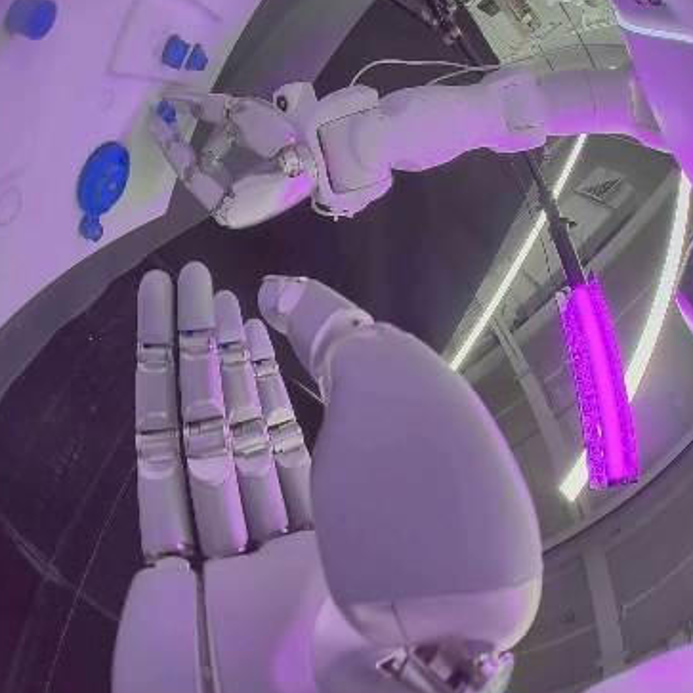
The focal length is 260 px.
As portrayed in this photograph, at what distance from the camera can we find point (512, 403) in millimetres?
2045

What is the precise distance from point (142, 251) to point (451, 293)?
3.794 ft

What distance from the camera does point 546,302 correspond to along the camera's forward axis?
2239 mm

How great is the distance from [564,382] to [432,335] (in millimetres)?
1581

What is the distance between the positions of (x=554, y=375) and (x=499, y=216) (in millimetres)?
1474

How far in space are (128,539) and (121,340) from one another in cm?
51.7

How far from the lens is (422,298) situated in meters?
1.131

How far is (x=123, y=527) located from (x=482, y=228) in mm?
1618

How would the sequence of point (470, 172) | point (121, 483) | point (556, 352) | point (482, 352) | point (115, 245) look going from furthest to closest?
point (482, 352), point (556, 352), point (470, 172), point (121, 483), point (115, 245)

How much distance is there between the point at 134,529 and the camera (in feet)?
1.634

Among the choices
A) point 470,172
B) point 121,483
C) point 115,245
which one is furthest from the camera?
point 470,172

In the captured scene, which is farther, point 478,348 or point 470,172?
point 478,348

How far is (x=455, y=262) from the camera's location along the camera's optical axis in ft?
3.607

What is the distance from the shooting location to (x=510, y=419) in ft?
6.790

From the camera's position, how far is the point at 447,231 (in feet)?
3.430

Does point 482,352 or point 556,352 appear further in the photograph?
point 482,352

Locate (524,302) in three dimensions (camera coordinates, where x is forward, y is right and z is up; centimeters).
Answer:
(251.1, 199.4, 43.0)

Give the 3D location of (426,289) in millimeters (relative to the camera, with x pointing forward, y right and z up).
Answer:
(1118, 358, 208)

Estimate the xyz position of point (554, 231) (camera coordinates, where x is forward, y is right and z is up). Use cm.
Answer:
(51.2, 52.5, 24.3)

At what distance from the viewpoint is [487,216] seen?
105.8cm

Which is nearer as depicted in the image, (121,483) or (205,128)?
(205,128)

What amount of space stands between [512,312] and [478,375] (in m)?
0.733

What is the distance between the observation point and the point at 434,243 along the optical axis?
3.456 ft
